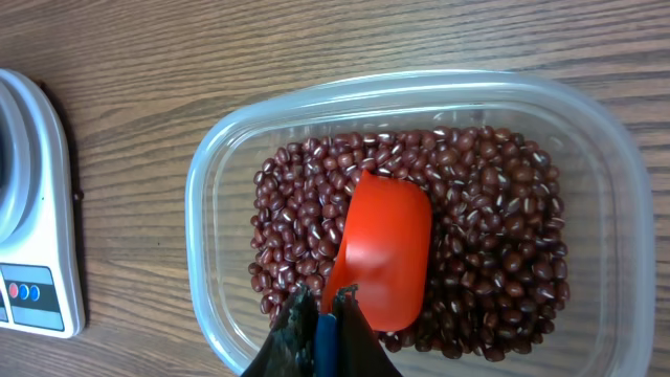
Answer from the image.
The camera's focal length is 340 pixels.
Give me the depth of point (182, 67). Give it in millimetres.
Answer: 234mm
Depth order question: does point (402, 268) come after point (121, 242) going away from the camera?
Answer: no
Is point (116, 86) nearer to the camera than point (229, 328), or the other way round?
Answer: point (229, 328)
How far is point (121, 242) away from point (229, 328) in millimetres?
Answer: 167mm
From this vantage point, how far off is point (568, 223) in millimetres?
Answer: 158mm
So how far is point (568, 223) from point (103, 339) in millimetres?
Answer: 338mm
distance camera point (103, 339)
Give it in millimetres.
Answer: 276mm
